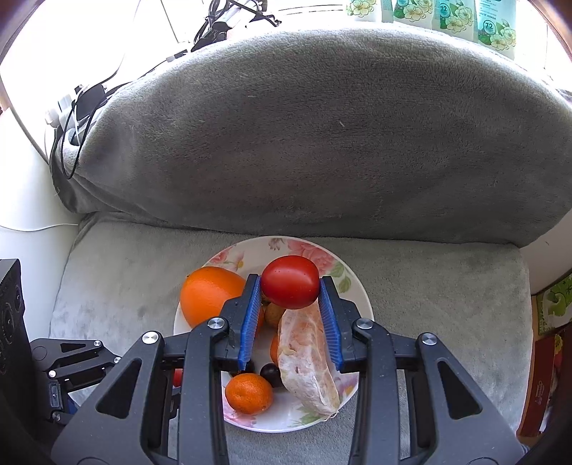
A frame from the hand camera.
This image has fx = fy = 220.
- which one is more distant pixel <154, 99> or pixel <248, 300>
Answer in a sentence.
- In terms of distance to the camera, between pixel <154, 99> and pixel <248, 300> the larger belongs to pixel <154, 99>.
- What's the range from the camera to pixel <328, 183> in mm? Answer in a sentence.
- The camera is separated from pixel <328, 183> by 165 millimeters.
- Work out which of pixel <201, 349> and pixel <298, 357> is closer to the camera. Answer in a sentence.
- In the depth comparison of pixel <201, 349> and pixel <298, 357>, the closer one is pixel <201, 349>.
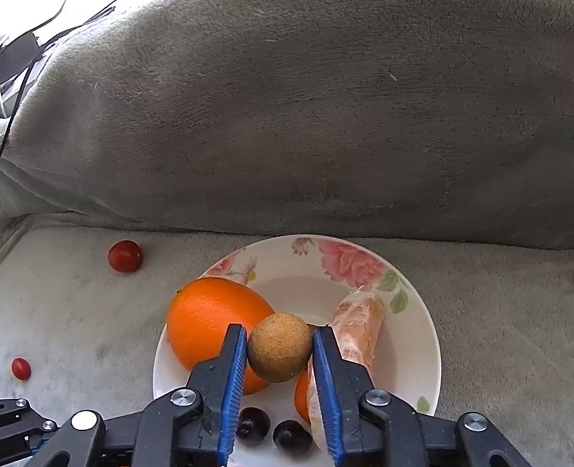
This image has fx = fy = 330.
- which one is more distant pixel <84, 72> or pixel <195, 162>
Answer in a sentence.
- In terms of distance to the camera, between pixel <84, 72> and pixel <195, 162> the larger belongs to pixel <195, 162>.
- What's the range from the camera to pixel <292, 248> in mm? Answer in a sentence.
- The camera is separated from pixel <292, 248> by 222 millimeters.
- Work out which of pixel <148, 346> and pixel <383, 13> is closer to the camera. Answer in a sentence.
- In the depth comparison of pixel <148, 346> and pixel <383, 13>, the closer one is pixel <383, 13>.
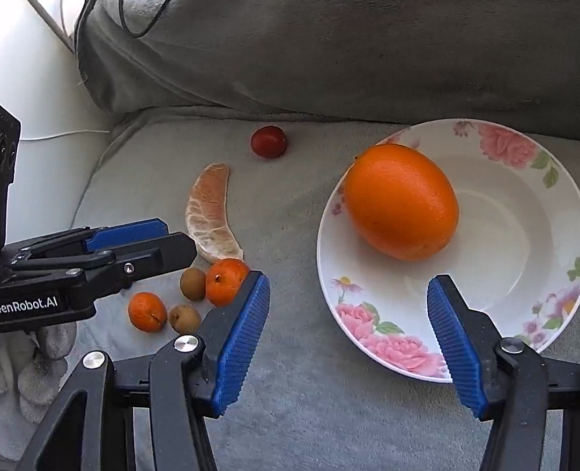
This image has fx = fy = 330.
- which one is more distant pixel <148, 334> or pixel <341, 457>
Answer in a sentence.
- In terms of distance to the camera, between pixel <148, 334> and pixel <341, 457> the larger belongs to pixel <148, 334>.
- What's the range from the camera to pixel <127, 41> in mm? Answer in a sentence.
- The camera is separated from pixel <127, 41> by 287 millimeters.
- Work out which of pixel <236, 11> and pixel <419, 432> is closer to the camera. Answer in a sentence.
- In the depth comparison of pixel <236, 11> and pixel <419, 432>, the closer one is pixel <419, 432>.
